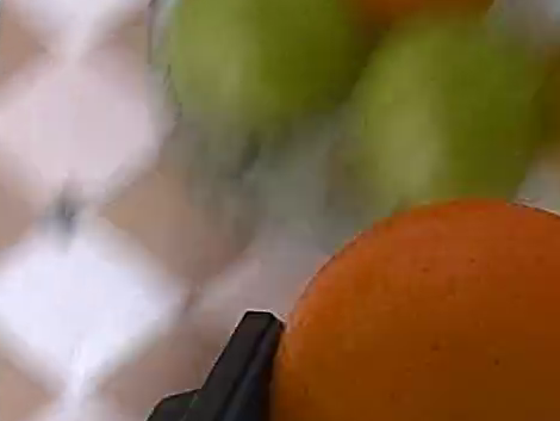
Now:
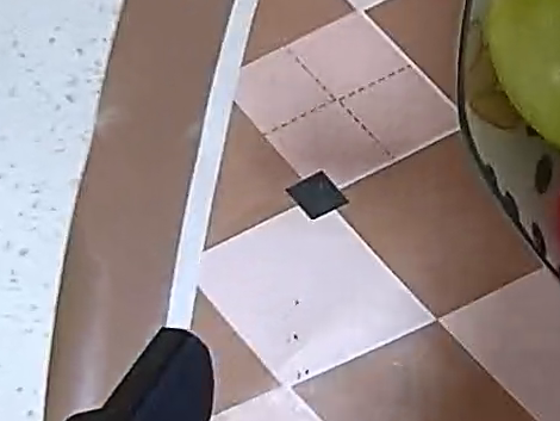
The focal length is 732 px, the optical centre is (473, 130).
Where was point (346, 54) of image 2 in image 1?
[79, 74]
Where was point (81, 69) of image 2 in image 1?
out of view
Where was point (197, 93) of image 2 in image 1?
out of view
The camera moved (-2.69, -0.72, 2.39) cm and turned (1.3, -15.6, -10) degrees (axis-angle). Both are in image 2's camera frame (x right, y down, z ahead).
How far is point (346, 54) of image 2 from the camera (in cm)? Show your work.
Same point in image 1: (79, 74)
Lens distortion: too large to triangulate
Depth ≈ 22.7 cm
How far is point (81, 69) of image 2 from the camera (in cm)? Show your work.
Same point in image 1: out of view, so can't triangulate
Depth ≈ 22.8 cm
